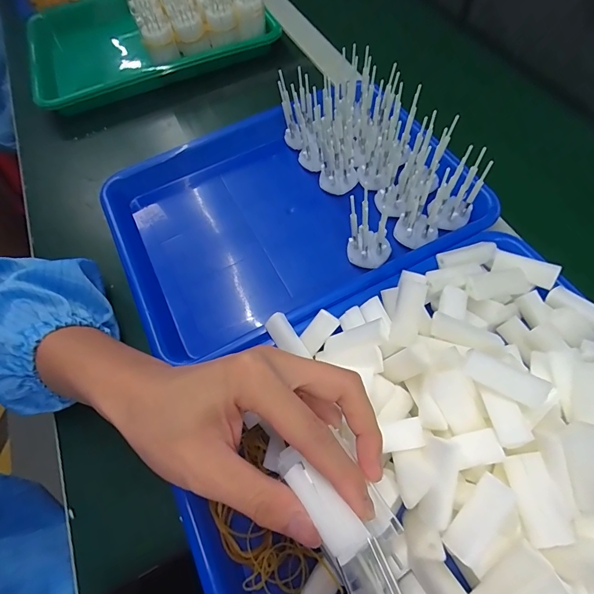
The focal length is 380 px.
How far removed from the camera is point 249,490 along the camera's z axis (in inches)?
6.94

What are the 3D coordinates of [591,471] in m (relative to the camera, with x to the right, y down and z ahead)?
(0.159, 0.095, 0.203)

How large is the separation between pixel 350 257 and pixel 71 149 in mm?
409

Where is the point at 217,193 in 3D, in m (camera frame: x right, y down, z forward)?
(-0.090, -0.118, 0.428)

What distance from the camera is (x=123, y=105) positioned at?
51.9 centimetres

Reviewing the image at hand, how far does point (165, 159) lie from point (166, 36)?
205 mm

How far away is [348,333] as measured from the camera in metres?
0.276

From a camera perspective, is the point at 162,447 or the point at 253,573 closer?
the point at 162,447

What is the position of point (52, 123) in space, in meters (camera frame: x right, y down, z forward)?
(-0.331, -0.234, 0.509)

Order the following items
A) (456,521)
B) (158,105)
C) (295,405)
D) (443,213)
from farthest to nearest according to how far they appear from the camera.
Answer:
(158,105) → (443,213) → (456,521) → (295,405)

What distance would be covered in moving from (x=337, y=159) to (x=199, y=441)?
0.303 metres

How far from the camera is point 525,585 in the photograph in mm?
192

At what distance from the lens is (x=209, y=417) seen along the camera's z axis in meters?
0.186

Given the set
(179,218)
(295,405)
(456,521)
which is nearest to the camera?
(295,405)

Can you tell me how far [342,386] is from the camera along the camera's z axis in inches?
7.80

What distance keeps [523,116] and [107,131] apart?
1.011m

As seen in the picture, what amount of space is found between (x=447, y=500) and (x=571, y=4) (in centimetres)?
160.4

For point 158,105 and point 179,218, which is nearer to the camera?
point 179,218

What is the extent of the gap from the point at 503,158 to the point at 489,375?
2.952 ft

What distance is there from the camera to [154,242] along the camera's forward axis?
394mm

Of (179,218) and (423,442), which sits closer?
(423,442)

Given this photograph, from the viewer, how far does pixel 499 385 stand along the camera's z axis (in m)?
0.219

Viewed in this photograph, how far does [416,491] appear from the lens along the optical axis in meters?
0.203
